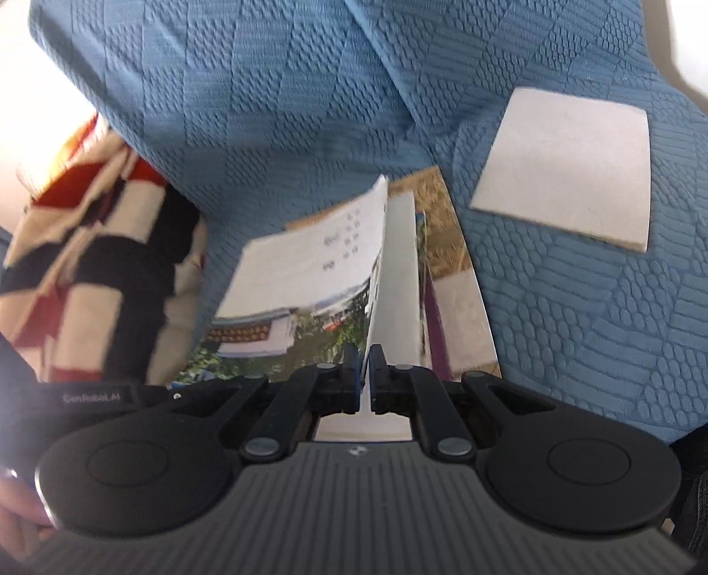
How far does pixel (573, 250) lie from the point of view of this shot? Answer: 22.2 centimeters.
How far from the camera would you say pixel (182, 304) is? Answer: 42.1 centimeters.
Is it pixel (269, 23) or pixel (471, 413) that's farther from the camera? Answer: Pixel (269, 23).
